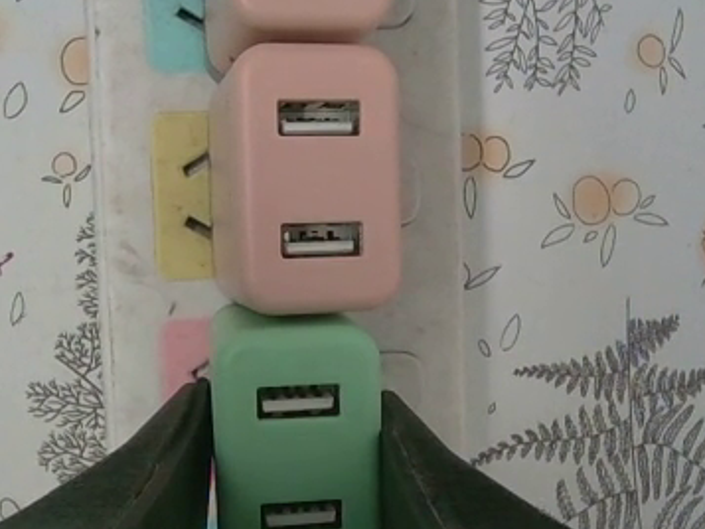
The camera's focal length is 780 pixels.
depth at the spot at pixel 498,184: 0.205 metres
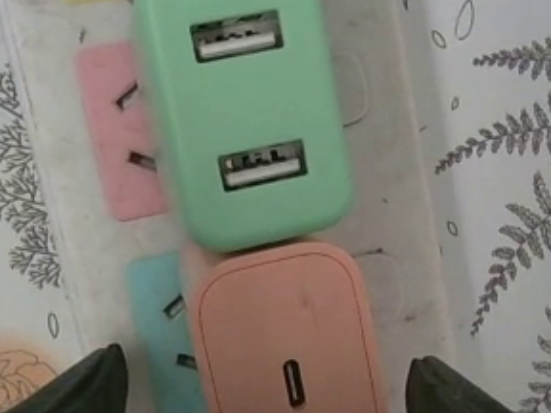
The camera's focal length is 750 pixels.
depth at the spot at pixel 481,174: 0.193 metres
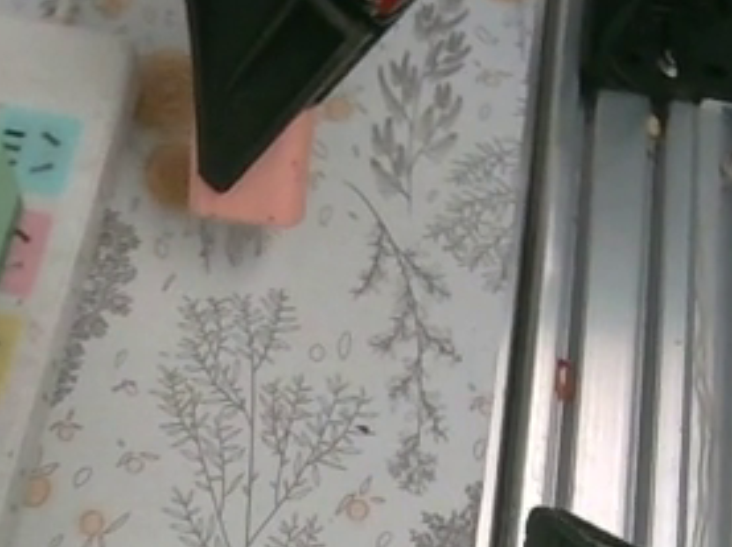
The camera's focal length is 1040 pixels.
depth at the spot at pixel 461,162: 0.446 metres
